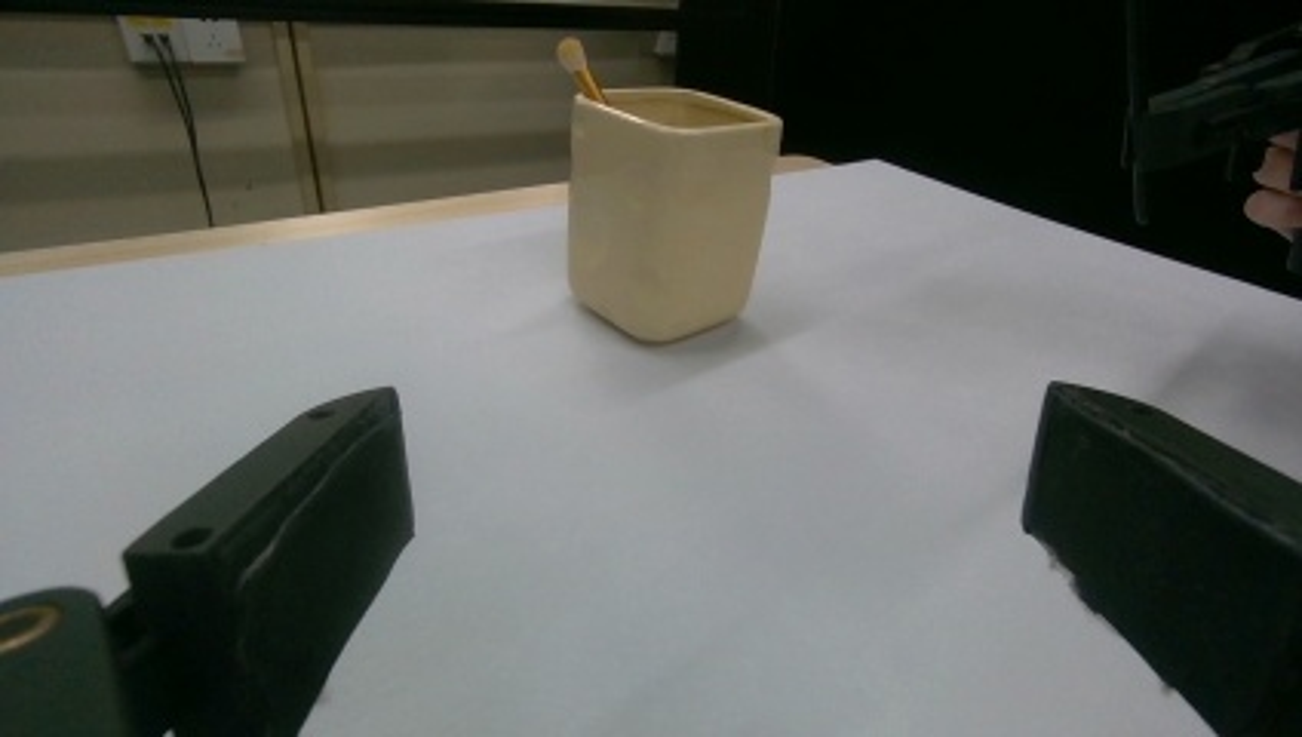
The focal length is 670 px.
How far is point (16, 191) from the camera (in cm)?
107.1
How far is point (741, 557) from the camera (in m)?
0.233
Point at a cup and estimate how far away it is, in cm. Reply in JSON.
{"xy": [670, 145], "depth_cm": 28.3}
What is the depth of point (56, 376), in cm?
27.8
